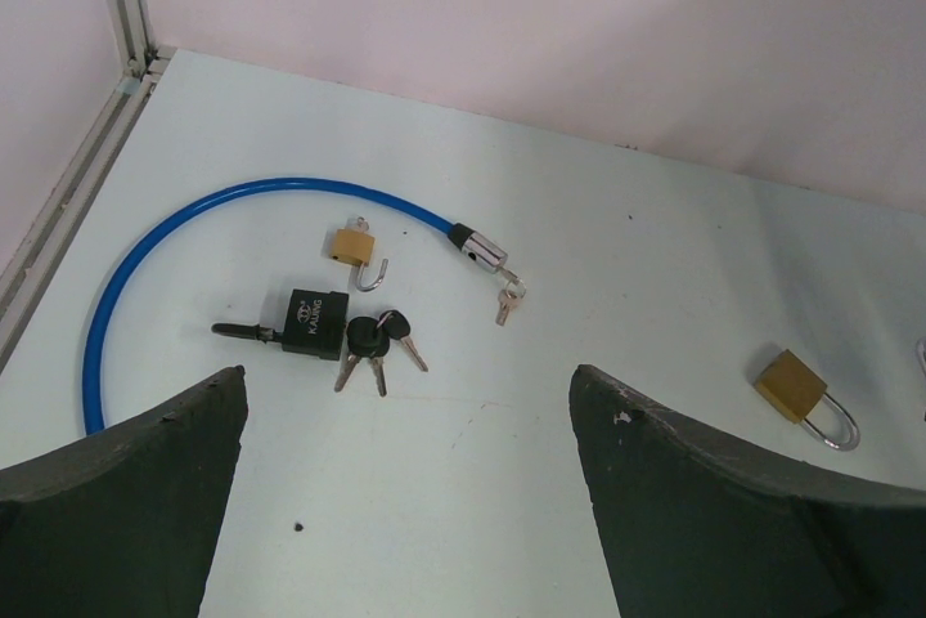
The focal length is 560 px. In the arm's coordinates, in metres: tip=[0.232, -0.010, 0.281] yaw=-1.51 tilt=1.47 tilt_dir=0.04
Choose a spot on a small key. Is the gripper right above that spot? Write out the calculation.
Small key: pixel (509, 299)
Where the gripper would land: (334, 563)
Gap right in the picture ≈ 0.151 m
Gap up in the picture ≈ 0.238 m
Picture right, in the arm's axes = (cos(yaw), sin(yaw)) = (cos(-1.51), sin(-1.51)) = (0.061, -0.998)
Picture up, in the arm's axes = (-sin(yaw), cos(yaw)) = (0.998, 0.061)
Move = gap right × picture right + gap up × picture up = 0.151 × (0.061, -0.998) + 0.238 × (0.998, 0.061) = (0.247, -0.136) m
Target = tip + move = (0.232, -0.010) + (0.247, -0.136) = (0.479, -0.146) m
Length of the move = √(0.247² + (-0.136)²) = 0.282 m
Lined up (within 0.02 m)? 0.282 ≥ 0.02, so no
